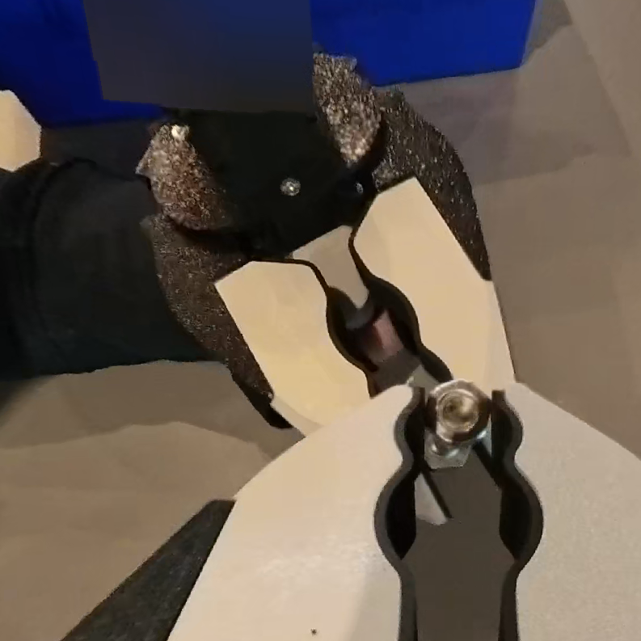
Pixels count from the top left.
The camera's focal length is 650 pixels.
Q: I'd like to know the distance between the point at (560, 436) and the nut located at (461, 409). [cm]
A: 3.2 cm
Q: The point at (566, 183) is how far from the camera?
a. 105.8 cm
b. 34.1 cm
c. 60.1 cm
A: b
Q: Range to the nut located at (461, 409)?
a. 13.2 cm
b. 19.4 cm
A: a
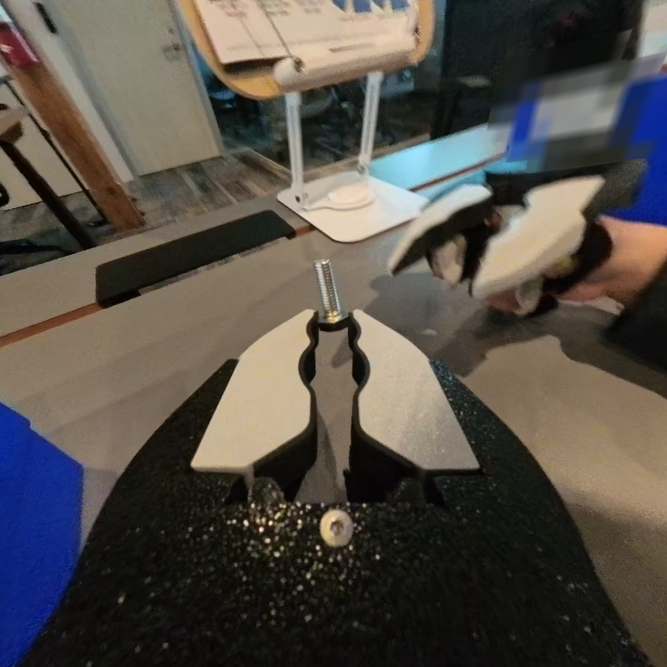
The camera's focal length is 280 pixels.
Q: I'd like to know the distance between the white stand located at (346, 213) and the black strip located at (195, 249).
a. 10.9 cm
b. 44.1 cm
c. 21.9 cm
d. 5.4 cm
A: c
Q: The black strip located at (195, 249) is how far from the camera?
a. 133.3 cm
b. 20.5 cm
c. 38.2 cm
d. 71.4 cm
A: c
Q: Range to the silver bolt located at (326, 288)?
a. 11.8 cm
b. 7.2 cm
A: a
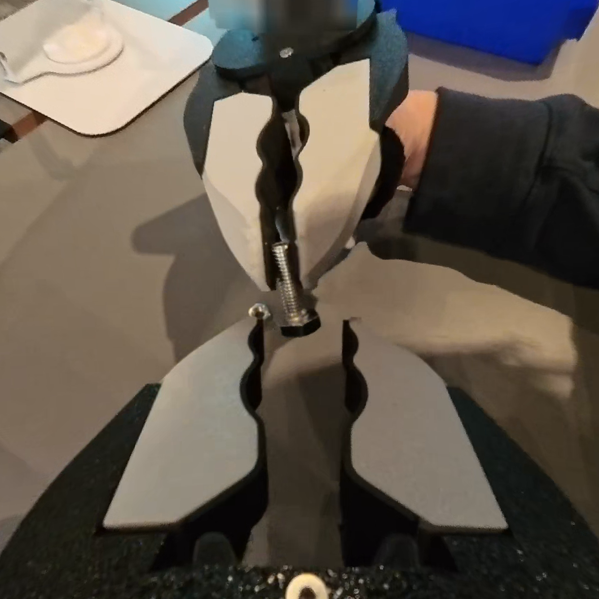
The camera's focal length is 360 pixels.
Q: I'd like to know the distance between the bolt located at (288, 284) and the tabletop located at (11, 289).
a. 5.1 cm
b. 2.4 cm
c. 11.0 cm
d. 23.7 cm
A: d
Q: The tabletop located at (11, 289) is how far from the camera?
a. 147.6 cm
b. 45.6 cm
c. 25.4 cm
d. 82.1 cm
A: c
Q: Range to the point at (187, 399)?
a. 5.3 cm
b. 14.2 cm
c. 23.3 cm
d. 8.7 cm
A: d
